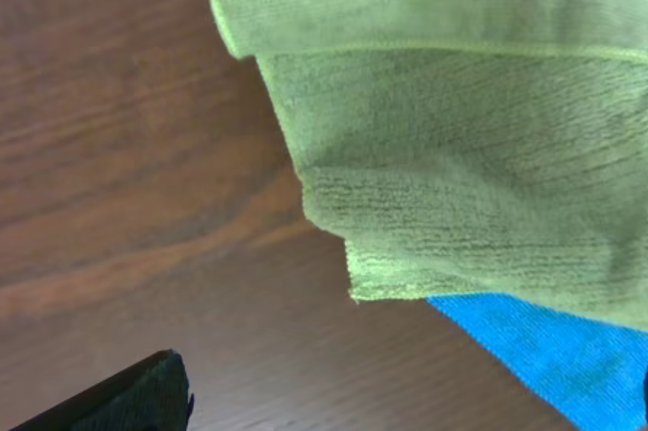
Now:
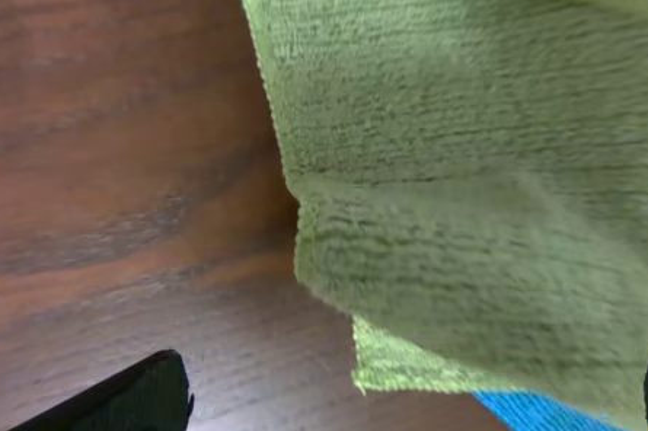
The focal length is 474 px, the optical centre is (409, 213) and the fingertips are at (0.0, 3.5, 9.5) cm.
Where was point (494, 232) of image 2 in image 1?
[411, 181]
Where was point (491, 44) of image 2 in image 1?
[411, 82]
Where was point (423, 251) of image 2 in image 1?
[370, 191]
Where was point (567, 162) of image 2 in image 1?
[468, 145]
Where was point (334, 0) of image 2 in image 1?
[315, 69]
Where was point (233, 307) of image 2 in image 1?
[272, 259]
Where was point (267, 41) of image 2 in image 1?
[278, 97]
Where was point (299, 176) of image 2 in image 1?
[305, 174]
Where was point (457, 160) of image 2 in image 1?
[400, 153]
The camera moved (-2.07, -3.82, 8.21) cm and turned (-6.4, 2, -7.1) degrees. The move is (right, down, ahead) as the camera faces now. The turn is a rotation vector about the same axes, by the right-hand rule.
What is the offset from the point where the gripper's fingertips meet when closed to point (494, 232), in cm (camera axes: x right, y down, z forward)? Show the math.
In image 1: (411, 181)
Lens distortion: small
Corrected for the turn = (411, 181) rotated by (6.4, -2, 7.1) degrees = (402, 127)
Shift in y = 127 - 232 = -105 px
Pixels from centre = 127 - 213 = -86 px
Depth = (focal length × move down - pixels from centre × move ahead) / shift = (474 × (-3.82) - (-86) × 8.21) / (-105) = (-1810.68 - (-706.06)) / (-105) = -1104.62 / (-105) = 10.5 cm
Right of the camera = (x - centre x) × depth / focal length = (494 - 409) × 10.5 / 474 = 1.9 cm
Down from the camera = (y - centre y) × depth / focal length = (232 - 213) × 10.5 / 474 = 0.4 cm
From the fingertips = (right, down, depth) - fingertips = (1.9, 0.4, 10.5) - (0.0, 3.5, 9.5) = (1.9, -3.1, 1.0) cm
Between the fingers? no
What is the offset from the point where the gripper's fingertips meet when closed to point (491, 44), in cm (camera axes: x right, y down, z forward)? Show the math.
In image 1: (411, 82)
Lens distortion: small
Corrected for the turn = (411, 82) rotated by (6.4, -2, 7.1) degrees = (414, 23)
Shift in x = 414 - 491 = -77 px
Pixels from centre = 414 - 409 = 5 px
Depth = (focal length × move right - pixels from centre × move ahead) / shift = (474 × (-2.07) - 5 × 8.21) / (-77) = (-981.18 - 41.05) / (-77) = -1022.23 / (-77) = 13.3 cm
Right of the camera = (x - centre x) × depth / focal length = (491 - 409) × 13.3 / 474 = 2.3 cm
Down from the camera = (y - centre y) × depth / focal length = (44 - 213) × 13.3 / 474 = -4.7 cm
From the fingertips = (right, down, depth) - fingertips = (2.3, -4.7, 13.3) - (0.0, 3.5, 9.5) = (2.3, -8.2, 3.8) cm
Between the fingers? no
